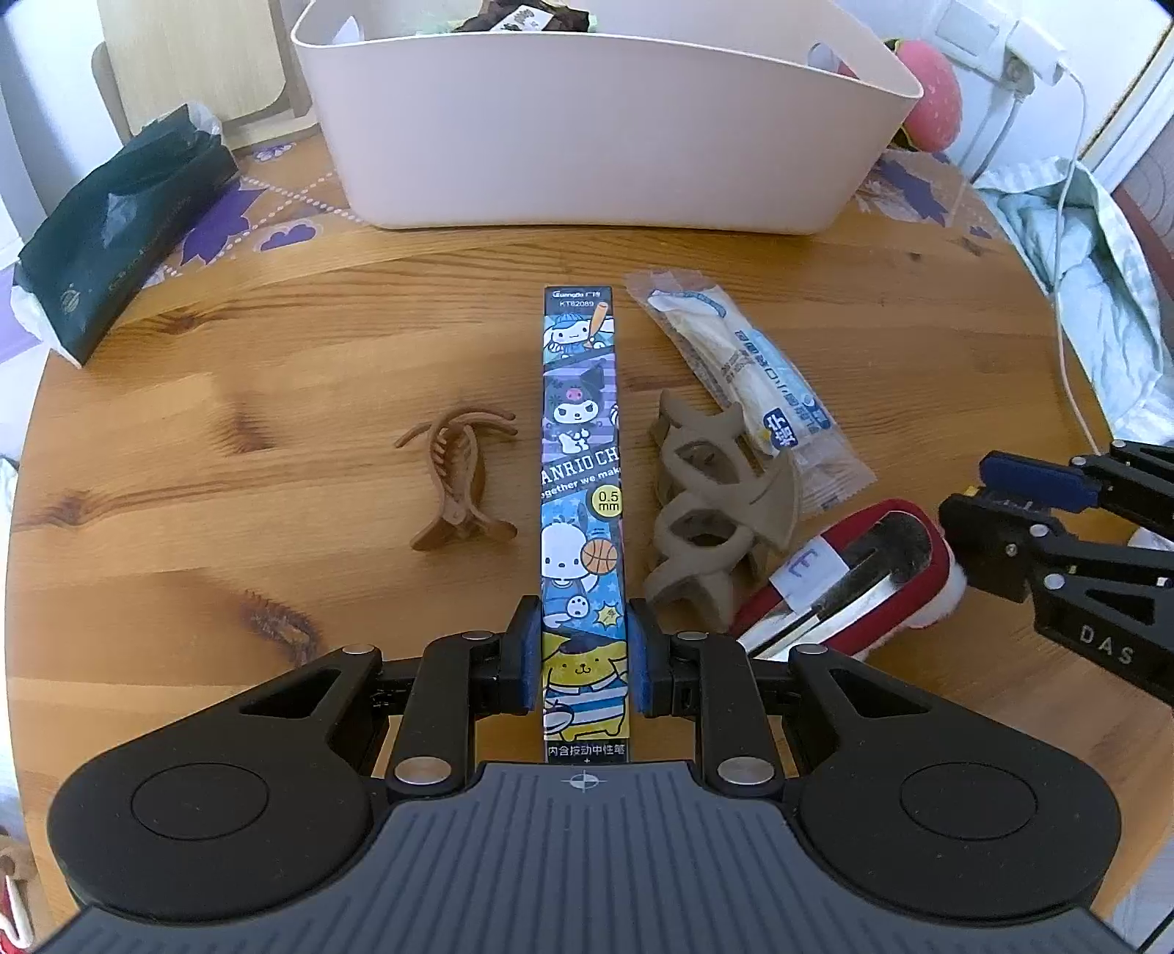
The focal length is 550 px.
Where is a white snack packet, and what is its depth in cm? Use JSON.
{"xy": [748, 396], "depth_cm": 21.0}
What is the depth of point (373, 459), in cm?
20.7
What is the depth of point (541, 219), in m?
0.254
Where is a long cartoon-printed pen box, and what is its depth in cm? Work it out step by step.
Location: (582, 470)
Edge pixels: (539, 526), (622, 524)
Apparent span = √((622 − 539)² + (526 − 524)²) = 83 px
True span ≈ 2.1 cm
Distance = focal length × true span / apparent span = 550 × 2.1 / 83 = 13.9 cm
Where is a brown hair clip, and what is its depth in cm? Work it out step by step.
Location: (459, 487)
Edge pixels: (451, 411), (470, 534)
Apparent span = √((470 − 451)² + (534 − 411)²) = 124 px
True span ≈ 4.8 cm
Distance = focal length × true span / apparent span = 550 × 4.8 / 124 = 21.3 cm
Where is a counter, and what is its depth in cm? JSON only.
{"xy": [219, 587], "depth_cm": 18.4}
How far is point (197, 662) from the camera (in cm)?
17.4
